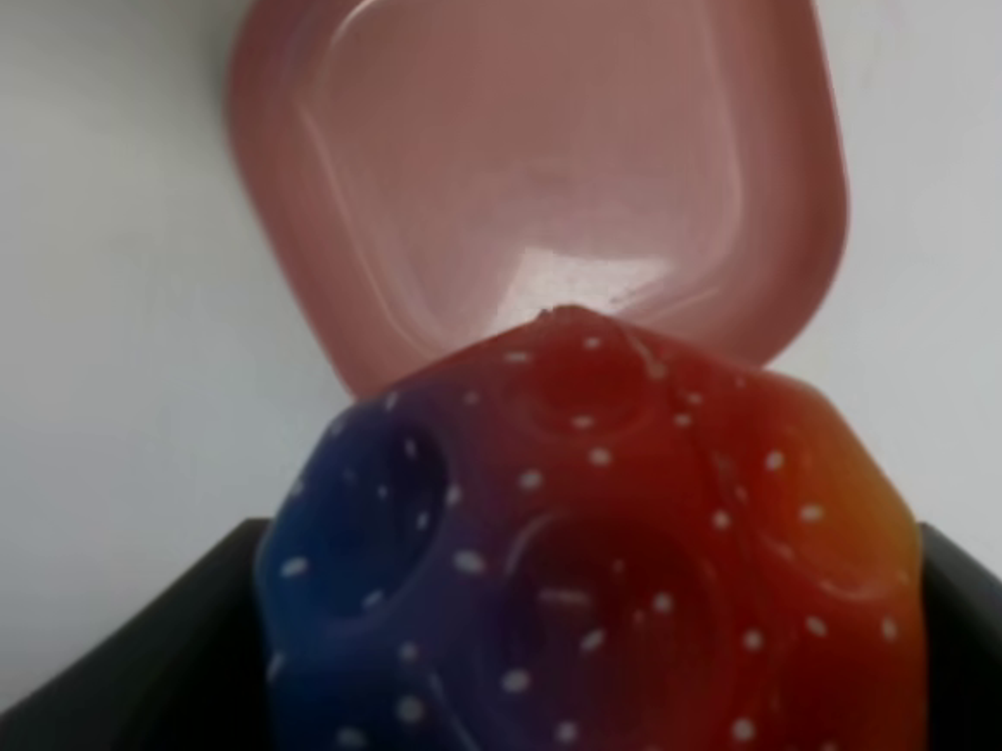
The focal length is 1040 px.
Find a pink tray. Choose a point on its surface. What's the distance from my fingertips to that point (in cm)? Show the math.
Where the fingertips would meet: pixel (589, 610), depth ≈ 12.0 cm
Pink tray: pixel (538, 149), depth ≈ 25.3 cm
Forward = object depth - fingertip depth = 25.3 - 12.0 = 13.3 cm
Right of the fingertips ≈ -0.7 cm
Down from the fingertips ≈ -7.8 cm
Distance = √(forward² + right² + down²) = √(13.3² + (-0.7)² + (-7.8)²) = 15.4 cm
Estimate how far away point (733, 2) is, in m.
0.250
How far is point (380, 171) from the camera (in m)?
0.246
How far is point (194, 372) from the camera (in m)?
0.253
